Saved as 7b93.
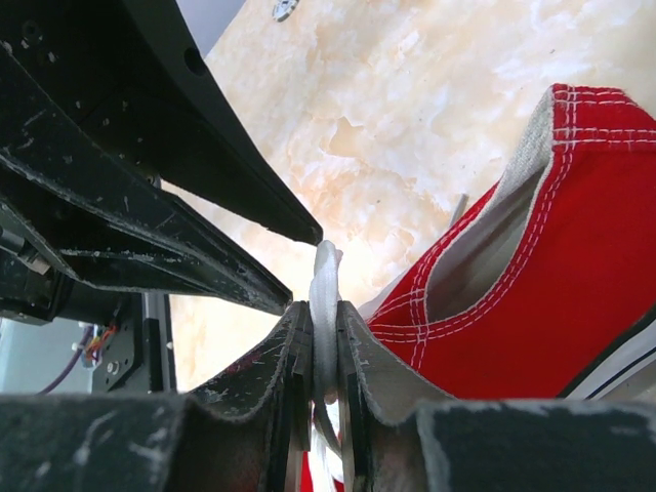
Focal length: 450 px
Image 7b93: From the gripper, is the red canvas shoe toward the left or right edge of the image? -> right
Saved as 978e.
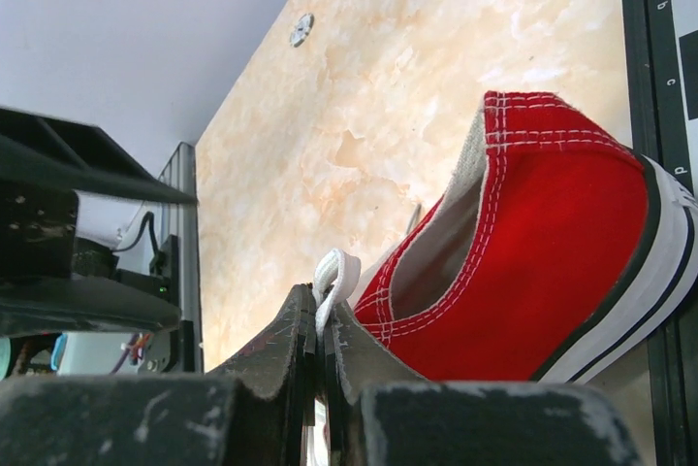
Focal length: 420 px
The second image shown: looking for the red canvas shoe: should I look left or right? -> right
